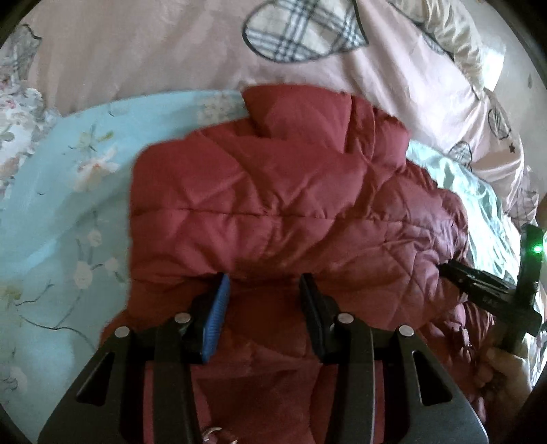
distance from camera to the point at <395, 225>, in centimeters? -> 16.2
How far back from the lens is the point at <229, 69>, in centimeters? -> 24.2
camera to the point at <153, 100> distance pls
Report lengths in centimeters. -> 24.4
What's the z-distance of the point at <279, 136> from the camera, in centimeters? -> 22.0
